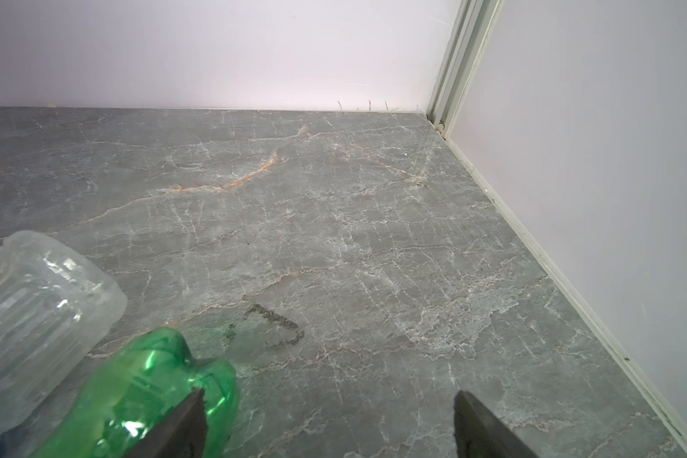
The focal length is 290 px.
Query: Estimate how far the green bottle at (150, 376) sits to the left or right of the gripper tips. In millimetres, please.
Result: Left 69 mm
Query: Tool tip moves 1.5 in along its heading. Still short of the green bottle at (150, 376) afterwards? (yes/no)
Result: No
